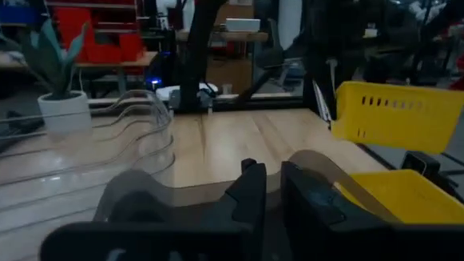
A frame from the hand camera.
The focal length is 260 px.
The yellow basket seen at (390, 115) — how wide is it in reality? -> About 6.2 cm, judging by the image.
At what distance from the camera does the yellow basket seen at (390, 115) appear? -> The yellow basket seen at (390, 115) sits about 26.3 cm away.
